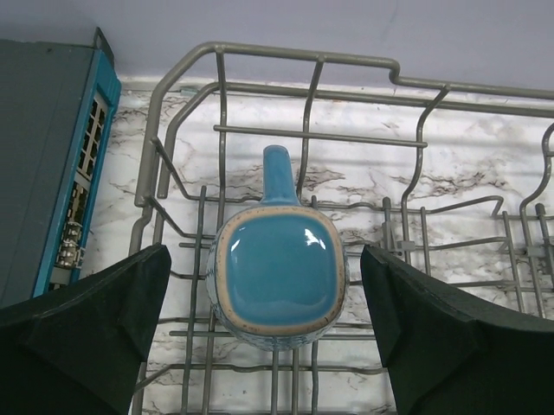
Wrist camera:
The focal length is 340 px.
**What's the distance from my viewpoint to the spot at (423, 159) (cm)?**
29 cm

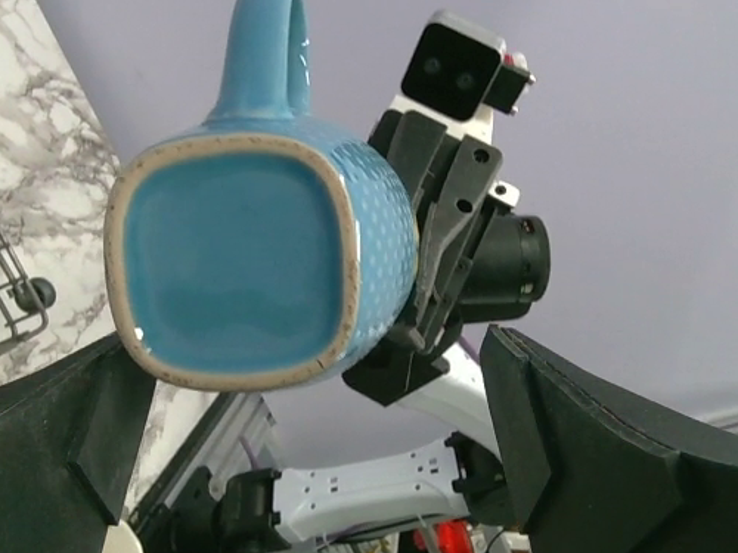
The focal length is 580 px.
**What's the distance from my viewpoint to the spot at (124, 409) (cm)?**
13 cm

